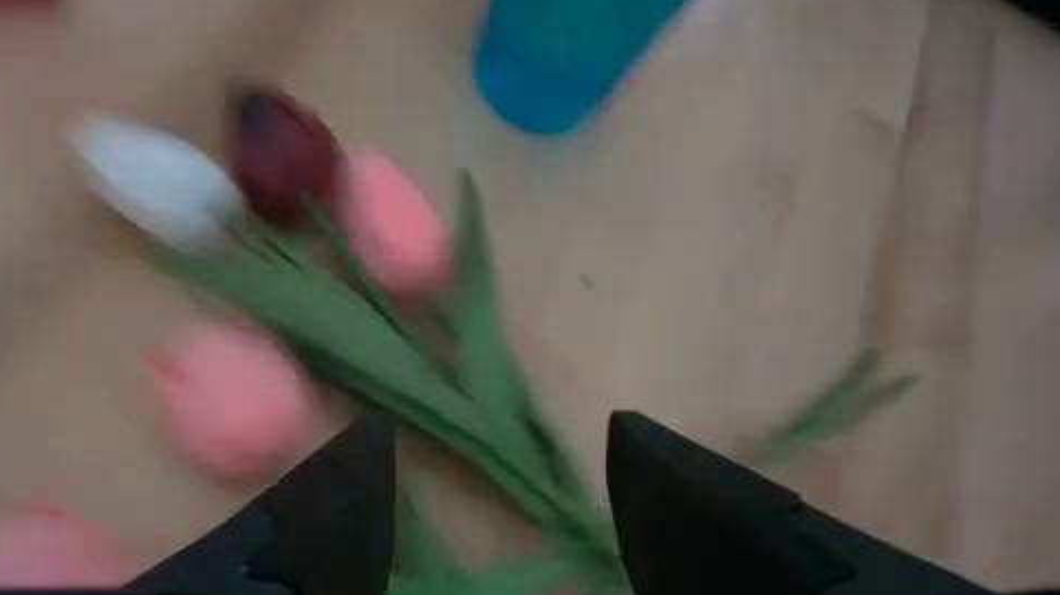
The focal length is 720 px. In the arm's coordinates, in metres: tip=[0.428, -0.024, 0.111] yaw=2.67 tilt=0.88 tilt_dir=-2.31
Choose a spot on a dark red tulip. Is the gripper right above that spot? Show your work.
Dark red tulip: pixel (283, 146)
Where the gripper would land: (363, 563)
Offset right in the picture ≈ -0.037 m
Offset up in the picture ≈ 0.117 m
Picture right, in the arm's axes = (cos(yaw), sin(yaw)) = (cos(2.67), sin(2.67)) = (-0.891, 0.454)
Picture up, in the arm's axes = (-sin(yaw), cos(yaw)) = (-0.454, -0.891)
Move = offset right × picture right + offset up × picture up = -0.037 × (-0.891, 0.454) + 0.117 × (-0.454, -0.891) = (-0.020, -0.121) m
Goal = tip + move = (0.428, -0.024) + (-0.020, -0.121) = (0.408, -0.145) m
Length of the move = √((-0.020)² + (-0.121)²) = 0.123 m
Lined up (within 0.02 m)? 0.123 ≥ 0.02, so no
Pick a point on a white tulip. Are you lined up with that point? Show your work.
White tulip: pixel (161, 181)
Where the gripper would land: (363, 563)
Offset right in the picture ≈ -0.070 m
Offset up in the picture ≈ 0.099 m
Picture right, in the arm's axes = (cos(yaw), sin(yaw)) = (cos(2.67), sin(2.67)) = (-0.891, 0.454)
Picture up, in the arm's axes = (-sin(yaw), cos(yaw)) = (-0.454, -0.891)
Move = offset right × picture right + offset up × picture up = -0.070 × (-0.891, 0.454) + 0.099 × (-0.454, -0.891) = (0.017, -0.120) m
Goal = tip + move = (0.428, -0.024) + (0.017, -0.120) = (0.445, -0.144) m
Length of the move = √(0.017² + (-0.120)²) = 0.121 m
Lined up (within 0.02 m)? 0.121 ≥ 0.02, so no
